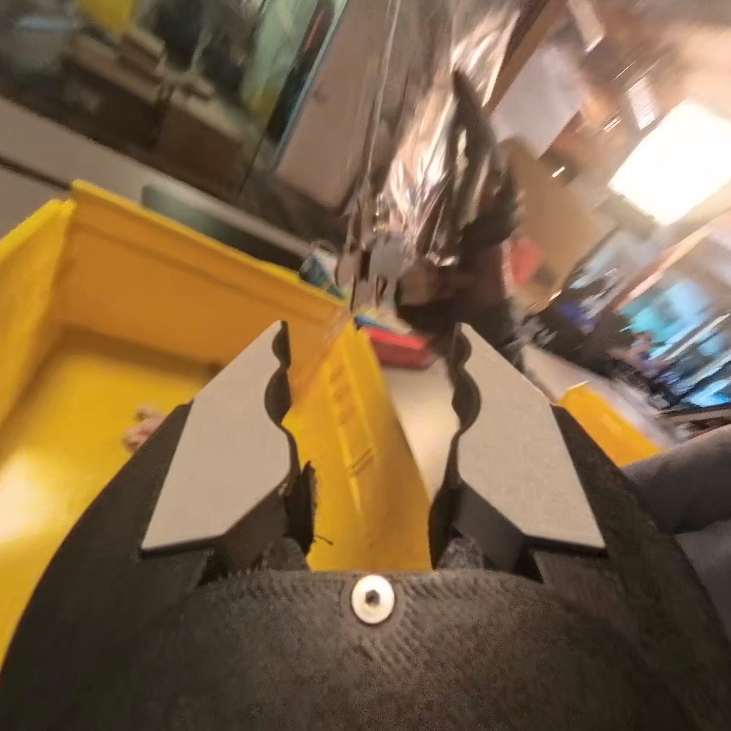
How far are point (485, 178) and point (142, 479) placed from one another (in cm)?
23.4

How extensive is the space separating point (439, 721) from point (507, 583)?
0.019m

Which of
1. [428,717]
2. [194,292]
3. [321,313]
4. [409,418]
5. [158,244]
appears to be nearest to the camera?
[428,717]

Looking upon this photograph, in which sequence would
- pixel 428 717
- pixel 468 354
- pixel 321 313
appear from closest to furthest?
pixel 428 717, pixel 468 354, pixel 321 313

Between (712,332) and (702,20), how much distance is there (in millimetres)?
3696

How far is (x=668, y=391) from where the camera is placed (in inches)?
169.83

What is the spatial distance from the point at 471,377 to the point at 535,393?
0.057 feet

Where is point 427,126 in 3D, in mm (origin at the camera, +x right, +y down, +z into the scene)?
(26, -102, 147)

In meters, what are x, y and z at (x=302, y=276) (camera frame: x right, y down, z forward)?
(-0.103, -0.146, 0.575)

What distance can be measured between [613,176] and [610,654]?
1.276 m

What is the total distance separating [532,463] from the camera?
0.246ft

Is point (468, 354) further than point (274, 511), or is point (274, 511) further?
point (468, 354)

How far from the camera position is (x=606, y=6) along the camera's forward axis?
9.987 ft

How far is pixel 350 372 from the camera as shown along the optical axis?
29.2 centimetres

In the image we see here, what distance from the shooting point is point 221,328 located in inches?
11.81

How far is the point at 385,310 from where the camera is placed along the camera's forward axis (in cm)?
57.0

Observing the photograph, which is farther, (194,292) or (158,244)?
(194,292)

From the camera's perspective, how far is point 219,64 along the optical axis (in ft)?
11.987

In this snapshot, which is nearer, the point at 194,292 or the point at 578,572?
the point at 578,572

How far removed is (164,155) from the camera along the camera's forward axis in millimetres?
2390

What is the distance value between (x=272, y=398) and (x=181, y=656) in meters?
0.059

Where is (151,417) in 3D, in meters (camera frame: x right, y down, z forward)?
(-0.145, 0.035, 0.244)

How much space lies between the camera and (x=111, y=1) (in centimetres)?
326.0
